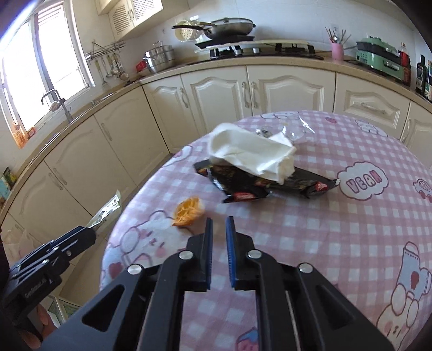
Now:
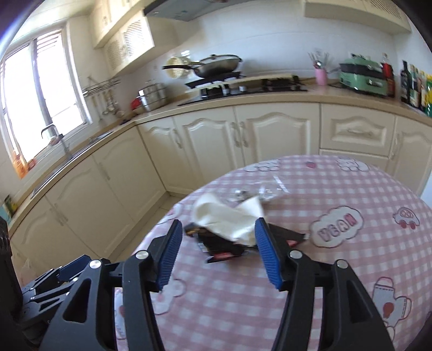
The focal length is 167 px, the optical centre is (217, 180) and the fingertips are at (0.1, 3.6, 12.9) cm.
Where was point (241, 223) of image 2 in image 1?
[269, 154]
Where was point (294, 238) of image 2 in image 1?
[324, 182]
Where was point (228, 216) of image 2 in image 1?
[253, 145]
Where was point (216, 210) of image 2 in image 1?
[237, 138]
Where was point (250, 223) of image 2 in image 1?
[281, 153]
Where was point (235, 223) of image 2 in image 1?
[261, 154]
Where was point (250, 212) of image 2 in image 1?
[281, 140]
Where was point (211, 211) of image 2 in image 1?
[232, 139]
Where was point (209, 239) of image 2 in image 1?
[225, 179]
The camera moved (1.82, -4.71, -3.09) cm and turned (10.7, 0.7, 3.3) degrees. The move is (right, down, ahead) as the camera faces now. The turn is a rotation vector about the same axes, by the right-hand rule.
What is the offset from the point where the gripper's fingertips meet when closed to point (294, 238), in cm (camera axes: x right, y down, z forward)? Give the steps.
Same point in image 1: (324, 182)
Lens distortion: too large to triangulate
Depth ≈ 18.1 cm
Right of the camera ≈ 9.5 cm
Down from the camera ≈ 7.0 cm
Offset = (right, down, depth) − fingertips = (9.5, 7.0, 18.1) − (0.1, 3.6, 12.9) = (9.4, 3.4, 5.2) cm
Between the fingers? no
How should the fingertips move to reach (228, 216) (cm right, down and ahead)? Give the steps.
Same point in image 1: (253, 145)
Lens distortion: small
With the camera's turn undone = (253, 145) rotated by (-10.7, -0.7, -3.3) degrees = (249, 175)
Parallax in y = 175 − 216 = -41 px
Pixels from centre = 175 − 180 = -5 px
Depth = (focal length × move down − pixels from centre × move ahead) ÷ parallax = (167 × (-4.71) − (-5) × (-3.09)) ÷ (-41) = (-786.57 − 15.45) ÷ (-41) = -802.02 ÷ (-41) = 19.6 cm
Right of the camera = (x − centre x) × depth ÷ focal length = (228 − 217) × 19.6 ÷ 167 = 1.3 cm
Down from the camera = (y − centre y) × depth ÷ focal length = (216 − 180) × 19.6 ÷ 167 = 4.2 cm
Offset = (right, down, depth) − fingertips = (1.3, 4.2, 19.6) − (0.1, 3.6, 12.9) = (1.2, 0.6, 6.7) cm
Between the fingers? no
